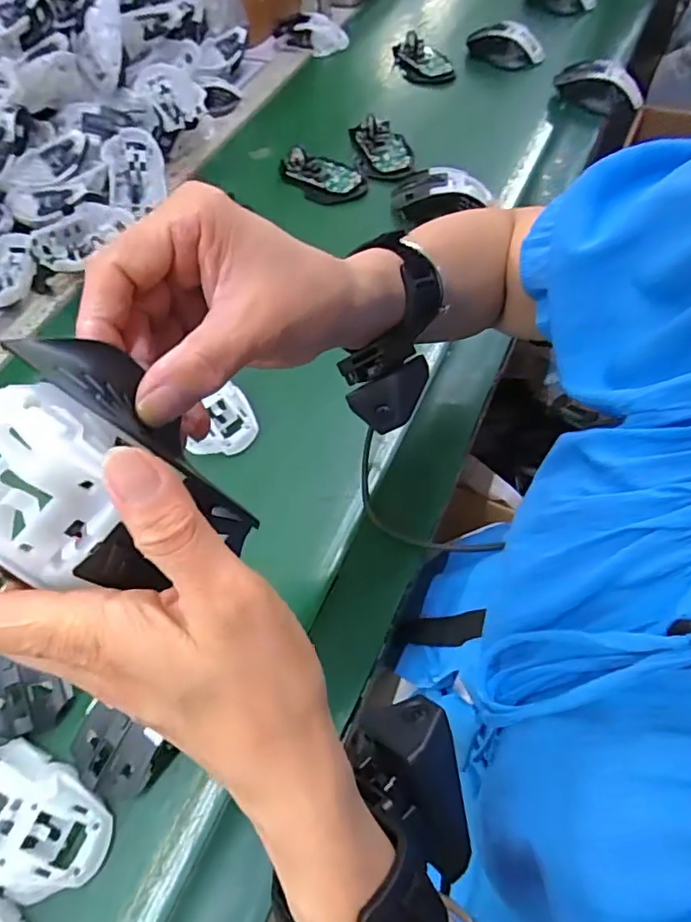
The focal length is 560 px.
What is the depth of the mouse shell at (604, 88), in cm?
73.0
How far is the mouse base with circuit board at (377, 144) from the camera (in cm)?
69.3
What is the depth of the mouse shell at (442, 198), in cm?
62.4
